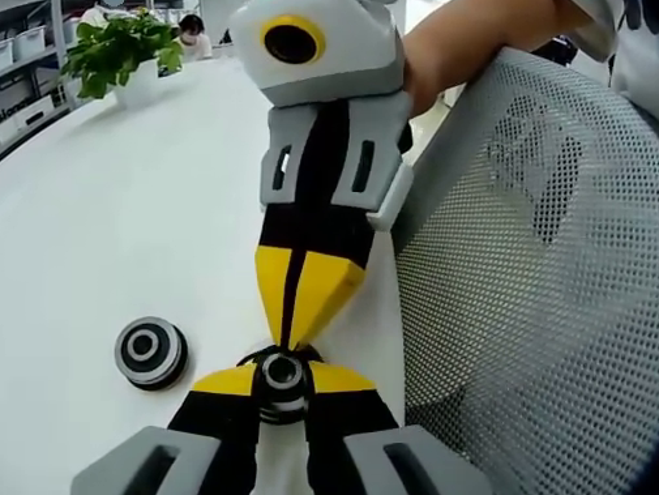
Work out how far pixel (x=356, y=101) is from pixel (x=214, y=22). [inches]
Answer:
Approx. 210.2 in
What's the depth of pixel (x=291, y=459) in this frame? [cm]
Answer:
Approx. 10.6 cm
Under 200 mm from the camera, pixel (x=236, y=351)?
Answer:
Yes
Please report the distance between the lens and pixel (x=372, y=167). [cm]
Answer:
Approx. 11.7 cm
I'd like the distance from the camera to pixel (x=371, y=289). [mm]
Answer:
Approx. 187 mm
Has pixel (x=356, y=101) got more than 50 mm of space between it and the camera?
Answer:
Yes
